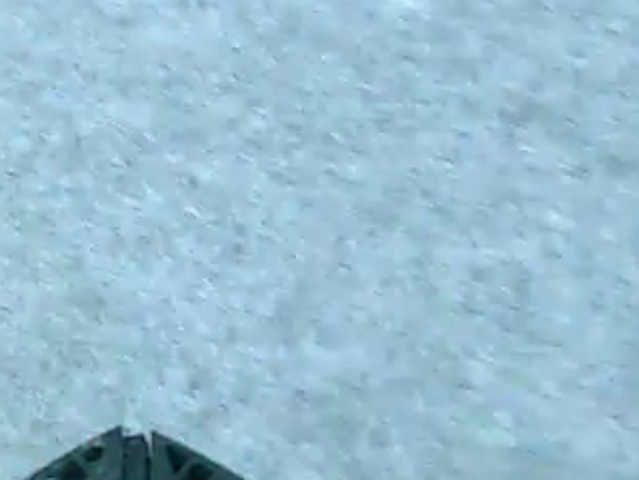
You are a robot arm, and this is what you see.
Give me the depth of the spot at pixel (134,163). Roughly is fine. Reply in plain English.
Judging by eye, the spot at pixel (134,163) is 11 in from the camera.
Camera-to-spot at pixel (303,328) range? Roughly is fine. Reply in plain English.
In this image, the depth of the spot at pixel (303,328) is roughly 10 in.
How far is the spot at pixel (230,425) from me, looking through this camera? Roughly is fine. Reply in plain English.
Along the camera's viewing axis, the spot at pixel (230,425) is 9 in out.
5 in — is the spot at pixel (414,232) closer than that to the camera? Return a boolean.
False
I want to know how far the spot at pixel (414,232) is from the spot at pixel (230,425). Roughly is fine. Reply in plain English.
The spot at pixel (414,232) and the spot at pixel (230,425) sit about 3 in from each other.
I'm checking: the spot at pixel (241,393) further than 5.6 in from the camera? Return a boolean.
True
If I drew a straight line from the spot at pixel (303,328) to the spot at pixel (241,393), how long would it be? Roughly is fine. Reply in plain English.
As the crow flies, the spot at pixel (303,328) to the spot at pixel (241,393) is 1 in.
